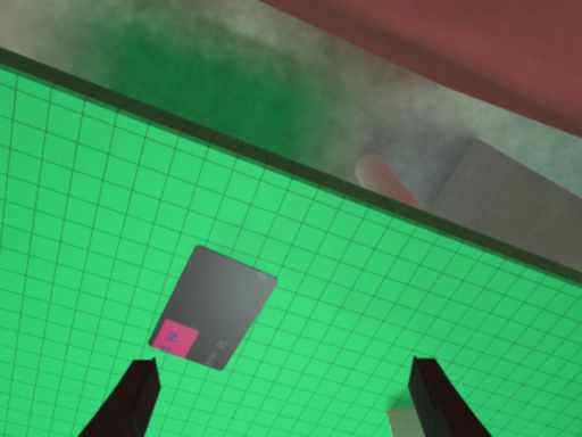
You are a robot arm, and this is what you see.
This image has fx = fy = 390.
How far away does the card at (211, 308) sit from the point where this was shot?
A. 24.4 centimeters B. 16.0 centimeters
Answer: A
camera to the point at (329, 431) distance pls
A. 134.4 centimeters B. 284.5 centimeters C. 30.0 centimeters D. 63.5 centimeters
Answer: C
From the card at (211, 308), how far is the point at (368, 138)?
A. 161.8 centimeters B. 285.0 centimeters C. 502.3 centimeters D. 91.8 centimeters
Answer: D
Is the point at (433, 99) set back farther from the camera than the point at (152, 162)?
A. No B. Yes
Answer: B
